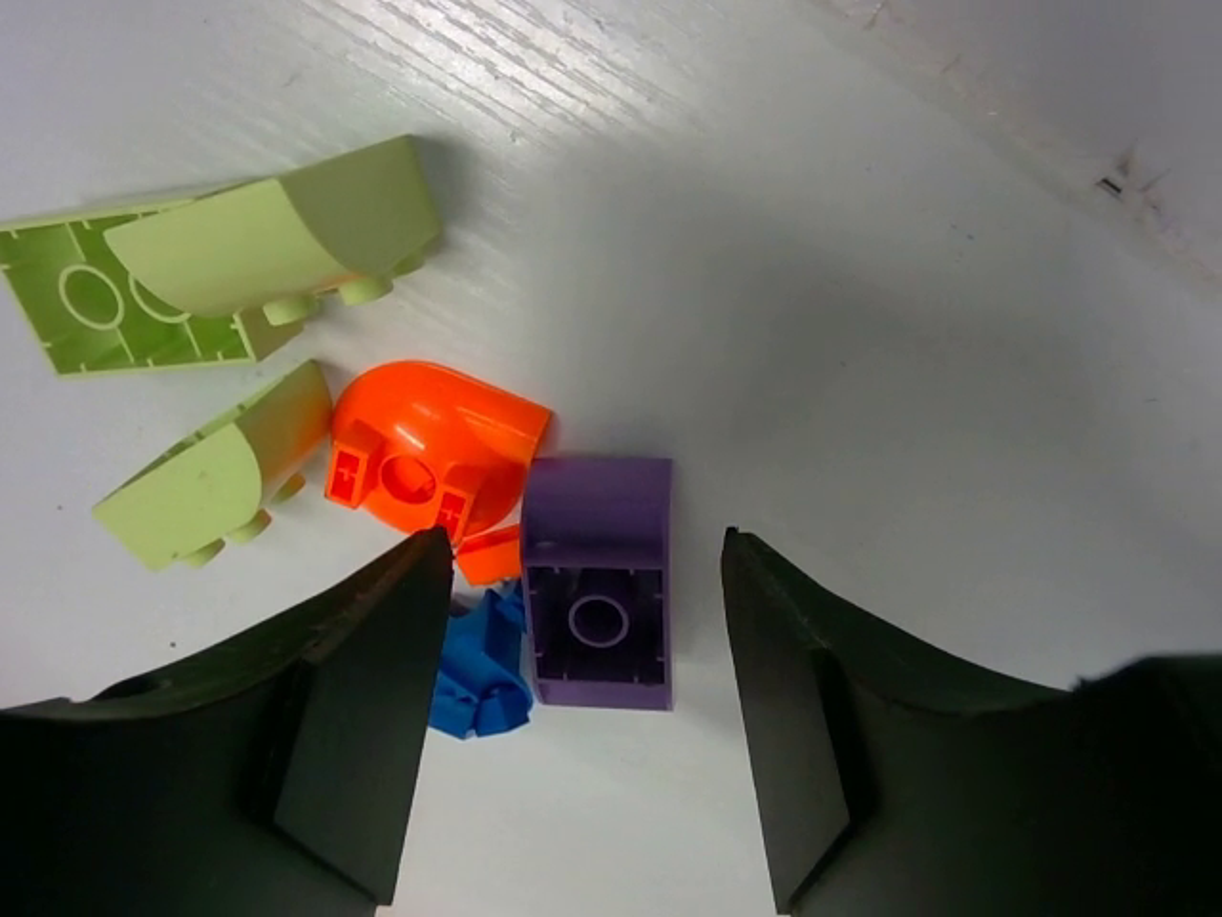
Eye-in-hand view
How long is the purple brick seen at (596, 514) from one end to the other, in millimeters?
56 mm, roughly.

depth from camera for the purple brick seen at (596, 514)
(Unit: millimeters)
It's about 155 mm away.

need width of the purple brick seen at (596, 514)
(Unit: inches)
Maybe 1.2 in.

